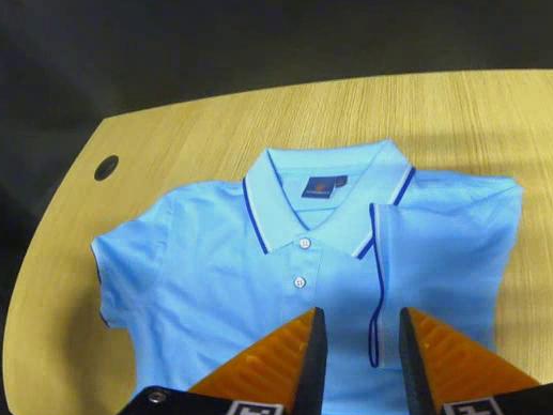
[request] The surface at 414,364 is how far from the camera?
[reply] 3.9 inches
[request] Based on this photo, what's the distance between the surface at 350,101 and the surface at 173,246?
[reply] 10.6 inches
[request] Distance of the surface at 375,188 from the lens?
[reply] 11.1 inches
[request] From where this photo was taken, how far away is the surface at 173,246?
[reply] 13.6 inches
[request] How far does the camera sit from the surface at 336,374?
[reply] 8.6 inches
[request] The surface at 473,148 — depth?
[reply] 10.9 inches
[request] Estimate the true distance between the surface at 473,148 and the surface at 375,188.
[reply] 4.2 inches
